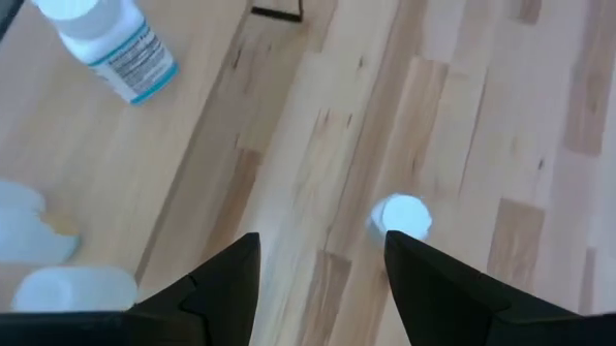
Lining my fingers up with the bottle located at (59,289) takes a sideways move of one hundred thirty-two millimetres to the left.
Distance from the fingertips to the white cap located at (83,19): one hundred eighty-seven millimetres.
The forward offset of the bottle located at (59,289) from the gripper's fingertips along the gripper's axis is forty-nine millimetres.
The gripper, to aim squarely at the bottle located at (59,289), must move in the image down.
